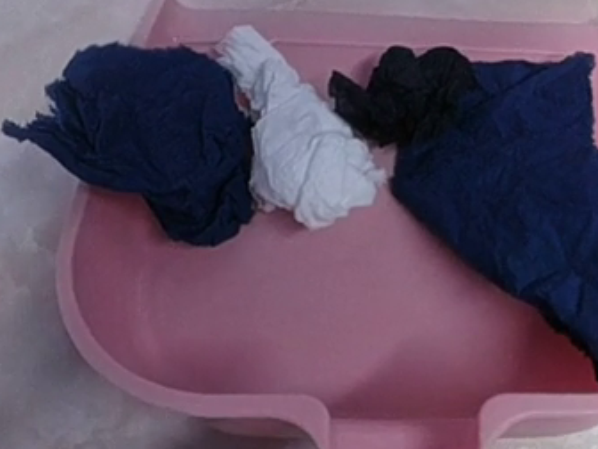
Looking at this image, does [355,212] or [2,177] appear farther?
[2,177]

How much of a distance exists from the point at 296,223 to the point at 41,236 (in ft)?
0.240

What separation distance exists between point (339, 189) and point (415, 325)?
0.033 metres

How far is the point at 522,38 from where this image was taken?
159 millimetres

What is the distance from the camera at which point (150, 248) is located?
0.146m

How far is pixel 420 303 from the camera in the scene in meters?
0.134

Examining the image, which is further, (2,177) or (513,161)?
(2,177)

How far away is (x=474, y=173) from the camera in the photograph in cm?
13.2

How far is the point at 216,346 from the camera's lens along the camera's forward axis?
0.135 metres

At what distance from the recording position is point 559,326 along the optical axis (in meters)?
0.116

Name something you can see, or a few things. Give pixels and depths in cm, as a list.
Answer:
- paper scraps (527, 204): 12.3 cm
- pink dustpan (360, 339): 13.2 cm

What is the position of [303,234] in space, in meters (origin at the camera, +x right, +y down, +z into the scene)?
(0.001, 0.002, 0.144)

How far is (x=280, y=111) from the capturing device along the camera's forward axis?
5.52 inches

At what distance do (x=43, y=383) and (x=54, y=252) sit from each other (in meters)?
0.035

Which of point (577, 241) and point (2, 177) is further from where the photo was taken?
point (2, 177)

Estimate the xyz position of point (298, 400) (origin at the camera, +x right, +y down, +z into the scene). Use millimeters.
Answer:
(0, 26, 91)

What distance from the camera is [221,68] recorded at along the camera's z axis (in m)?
0.142
